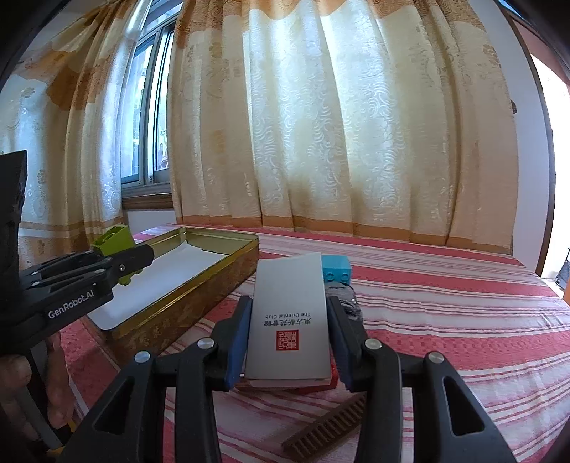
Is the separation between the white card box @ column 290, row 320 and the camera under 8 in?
Yes
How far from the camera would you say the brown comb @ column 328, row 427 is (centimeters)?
Looks like 10.3 cm.
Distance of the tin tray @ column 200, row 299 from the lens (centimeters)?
23.1 cm.
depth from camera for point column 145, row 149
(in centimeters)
Estimated at 80.3 cm.
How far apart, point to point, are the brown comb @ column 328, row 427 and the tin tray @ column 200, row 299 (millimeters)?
Estimated: 189 mm.
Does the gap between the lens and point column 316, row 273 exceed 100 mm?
Yes
